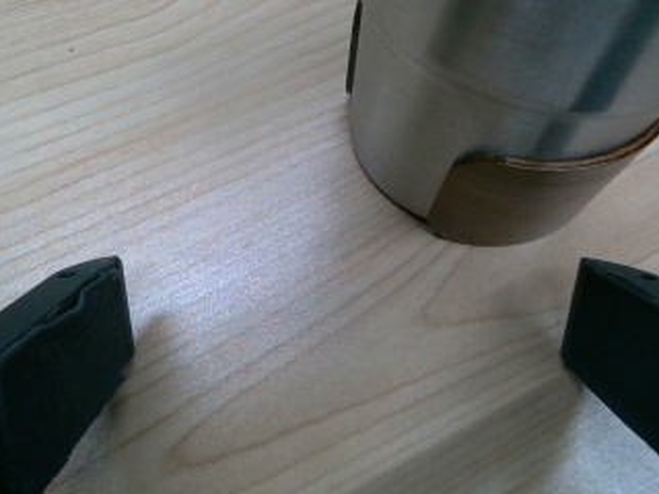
Question: If you stretched a string from point [423, 396] straight to point [592, 453], how long would it be?
A. 1.4 inches B. 2.3 inches
Answer: A. 1.4 inches

Question: I need to know: is point [592, 453] over 8 inches from the camera?
A. Yes B. No
Answer: B. No

Question: Checking: how far is point [423, 396] from my camera right now?
A. 0.9 inches B. 7.9 inches C. 1.8 inches D. 3.8 inches
Answer: D. 3.8 inches

Question: Report the depth value at point [44, 264].
A. 2.2 inches B. 1.2 inches C. 4.0 inches
Answer: C. 4.0 inches

Question: Estimate, in the real 3D scene, the distance from point [266, 231] to point [365, 237].
A. 2.3 inches B. 1.0 inches C. 1.5 inches
Answer: B. 1.0 inches

